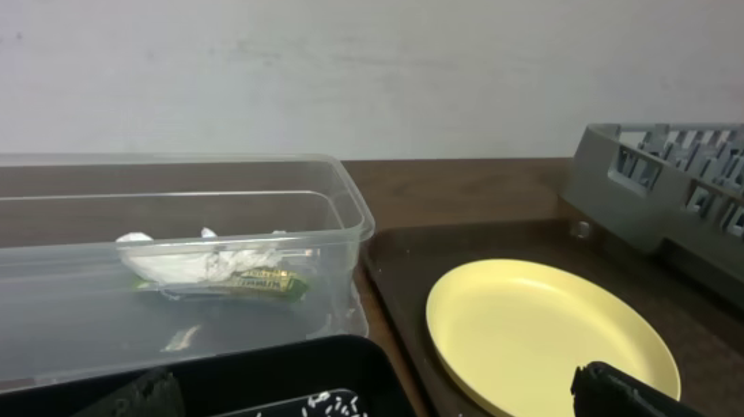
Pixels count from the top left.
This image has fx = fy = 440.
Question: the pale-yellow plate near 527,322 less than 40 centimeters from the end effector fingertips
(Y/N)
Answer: Y.

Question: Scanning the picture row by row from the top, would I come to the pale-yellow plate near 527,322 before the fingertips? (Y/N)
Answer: Y.

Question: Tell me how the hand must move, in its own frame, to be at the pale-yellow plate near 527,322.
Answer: Right: 12.7 centimeters / down: 15.7 centimeters / forward: 22.8 centimeters.

